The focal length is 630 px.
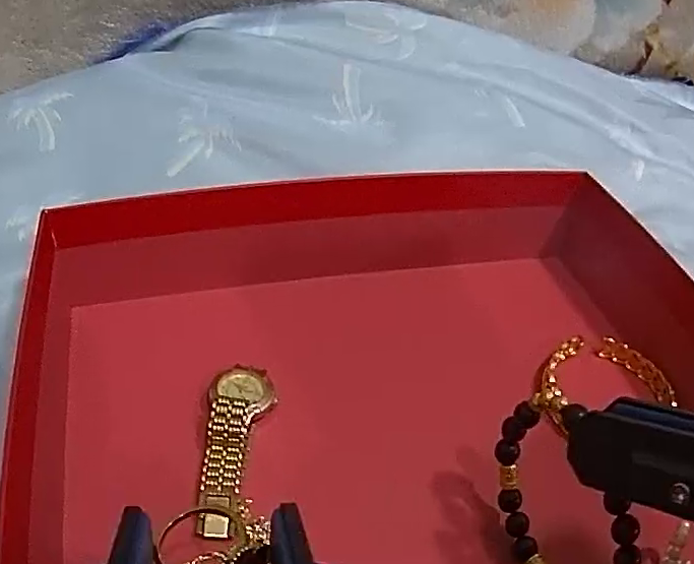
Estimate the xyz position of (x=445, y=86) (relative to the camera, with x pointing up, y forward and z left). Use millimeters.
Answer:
(113, 349, -60)

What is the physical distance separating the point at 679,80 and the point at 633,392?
355mm

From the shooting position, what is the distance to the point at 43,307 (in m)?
0.191

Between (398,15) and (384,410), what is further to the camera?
(398,15)

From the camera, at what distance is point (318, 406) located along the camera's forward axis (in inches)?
8.47

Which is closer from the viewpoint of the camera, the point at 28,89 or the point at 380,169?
the point at 380,169

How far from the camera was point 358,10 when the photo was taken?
37.5 cm

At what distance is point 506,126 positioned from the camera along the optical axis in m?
0.336

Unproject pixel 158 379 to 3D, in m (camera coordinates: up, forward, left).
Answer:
(-0.035, 0.216, 0.068)

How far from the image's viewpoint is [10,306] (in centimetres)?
23.3

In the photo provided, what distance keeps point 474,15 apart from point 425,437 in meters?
0.309

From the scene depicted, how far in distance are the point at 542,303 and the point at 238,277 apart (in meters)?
0.136

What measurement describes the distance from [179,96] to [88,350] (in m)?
0.175

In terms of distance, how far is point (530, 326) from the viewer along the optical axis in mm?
261

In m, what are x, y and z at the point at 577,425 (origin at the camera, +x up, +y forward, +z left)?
(-0.033, 0.146, -0.059)

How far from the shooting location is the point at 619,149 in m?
0.352

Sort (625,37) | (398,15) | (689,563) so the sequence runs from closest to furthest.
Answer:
(689,563) → (398,15) → (625,37)

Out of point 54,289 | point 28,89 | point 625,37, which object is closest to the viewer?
point 54,289

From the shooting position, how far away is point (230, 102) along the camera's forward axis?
0.334 m

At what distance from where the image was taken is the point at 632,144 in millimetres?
359

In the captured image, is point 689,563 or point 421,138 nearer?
point 689,563

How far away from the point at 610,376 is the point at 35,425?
216 millimetres
